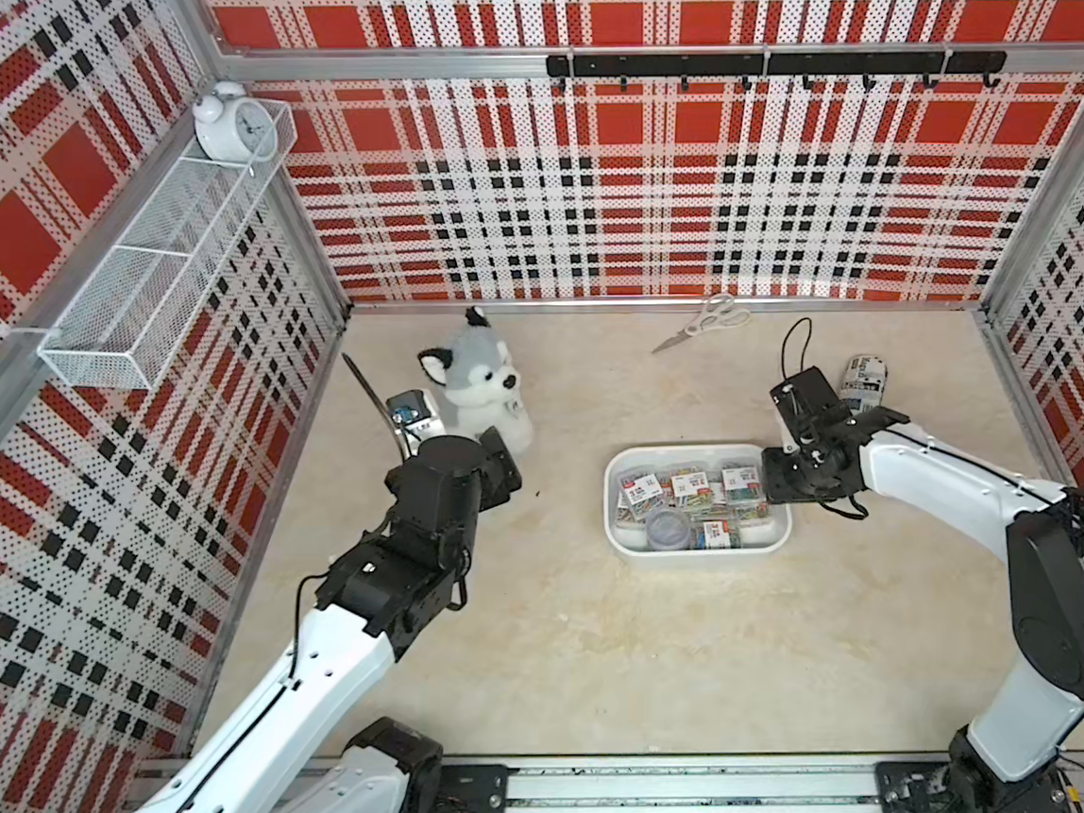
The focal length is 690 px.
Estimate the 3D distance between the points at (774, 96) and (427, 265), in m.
0.649
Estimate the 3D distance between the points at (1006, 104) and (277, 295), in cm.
113.0
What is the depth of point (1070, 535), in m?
0.523
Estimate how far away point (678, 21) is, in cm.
89.4
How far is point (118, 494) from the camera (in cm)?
75.2
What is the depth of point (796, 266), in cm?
125.8
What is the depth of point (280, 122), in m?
0.885
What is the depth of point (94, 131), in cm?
72.5
